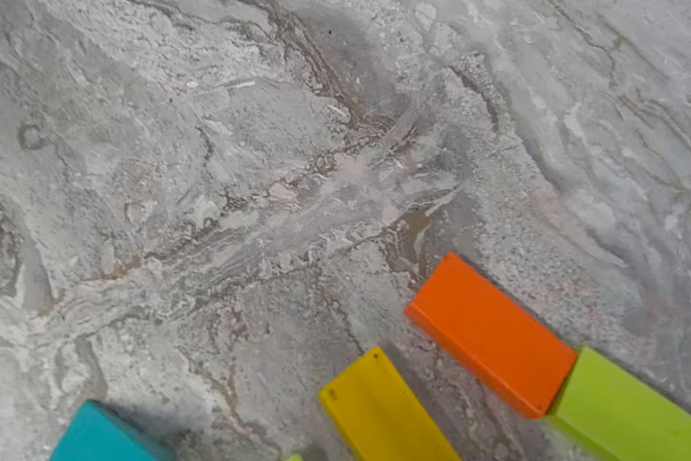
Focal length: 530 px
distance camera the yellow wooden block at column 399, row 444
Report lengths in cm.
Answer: 19.3 cm, roughly.
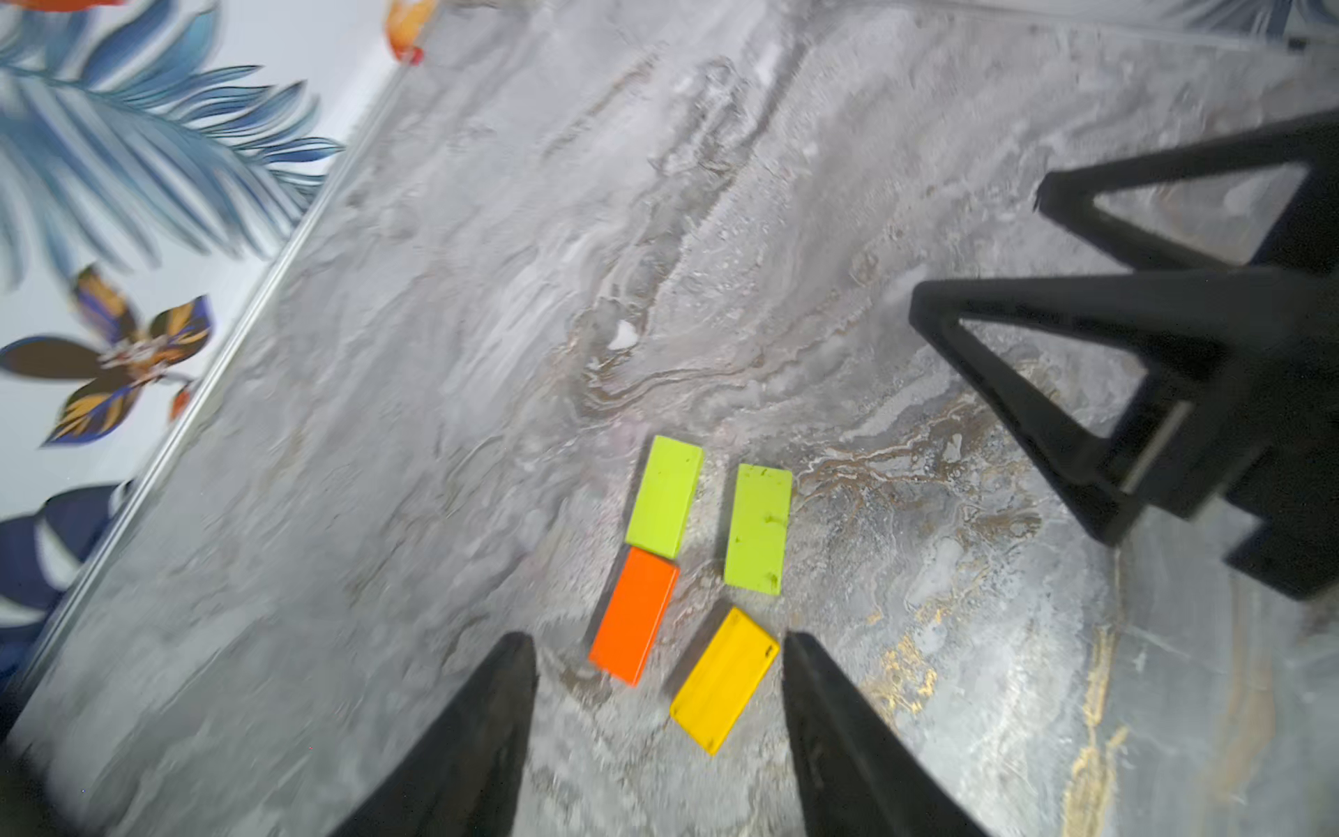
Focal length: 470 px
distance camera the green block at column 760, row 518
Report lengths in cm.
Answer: 24.9 cm, roughly.
